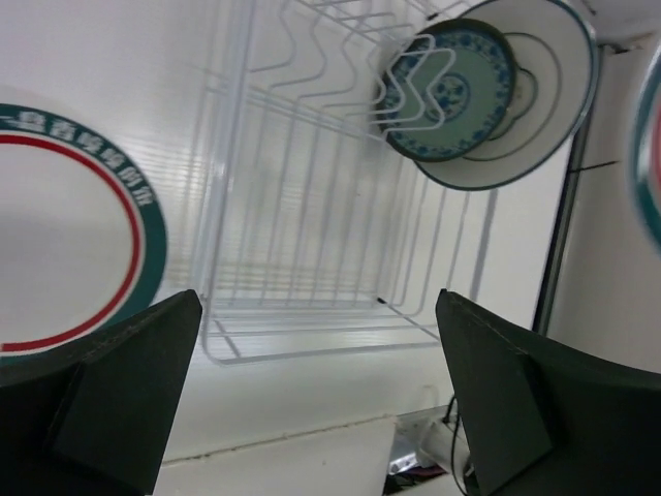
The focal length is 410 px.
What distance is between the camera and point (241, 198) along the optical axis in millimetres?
396

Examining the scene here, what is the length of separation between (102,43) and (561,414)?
1.226 feet

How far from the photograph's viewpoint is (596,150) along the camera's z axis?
92.2cm

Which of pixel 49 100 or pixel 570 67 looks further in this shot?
pixel 570 67

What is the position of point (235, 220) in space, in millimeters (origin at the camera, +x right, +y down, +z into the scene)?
(-96, -27, 396)

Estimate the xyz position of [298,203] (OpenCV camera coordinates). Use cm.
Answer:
(-3.8, -4.9, 43.5)

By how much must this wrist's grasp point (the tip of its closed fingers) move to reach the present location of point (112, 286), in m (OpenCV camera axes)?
(-0.178, 0.013, 0.184)

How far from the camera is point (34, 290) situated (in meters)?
0.305

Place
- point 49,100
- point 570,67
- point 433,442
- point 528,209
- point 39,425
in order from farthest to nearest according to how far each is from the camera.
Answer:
point 528,209 → point 433,442 → point 570,67 → point 49,100 → point 39,425

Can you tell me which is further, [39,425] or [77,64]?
[77,64]

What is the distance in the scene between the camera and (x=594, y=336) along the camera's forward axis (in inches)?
34.96

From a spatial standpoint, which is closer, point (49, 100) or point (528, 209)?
point (49, 100)

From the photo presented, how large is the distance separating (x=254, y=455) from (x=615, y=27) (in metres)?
1.056

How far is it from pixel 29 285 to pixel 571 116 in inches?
18.42

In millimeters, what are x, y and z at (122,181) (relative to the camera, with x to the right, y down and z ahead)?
(-169, -53, 319)

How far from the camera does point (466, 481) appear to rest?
54.7 cm

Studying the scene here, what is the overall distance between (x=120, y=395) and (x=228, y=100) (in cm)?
33.0

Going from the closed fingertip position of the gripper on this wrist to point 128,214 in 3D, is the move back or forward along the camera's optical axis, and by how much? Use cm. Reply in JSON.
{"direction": "forward", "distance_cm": 18.0}

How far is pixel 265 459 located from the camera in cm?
45.4

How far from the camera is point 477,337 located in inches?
4.16

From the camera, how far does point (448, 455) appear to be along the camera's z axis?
1.938 ft

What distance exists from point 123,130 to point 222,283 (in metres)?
0.161

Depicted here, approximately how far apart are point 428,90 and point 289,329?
0.977 ft

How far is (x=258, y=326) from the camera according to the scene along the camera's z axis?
0.429 m

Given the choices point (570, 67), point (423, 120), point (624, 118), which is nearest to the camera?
point (570, 67)

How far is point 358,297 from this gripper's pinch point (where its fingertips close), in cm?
36.3

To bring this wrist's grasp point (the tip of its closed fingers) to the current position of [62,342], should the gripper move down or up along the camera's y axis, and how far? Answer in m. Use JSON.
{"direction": "down", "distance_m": 0.056}
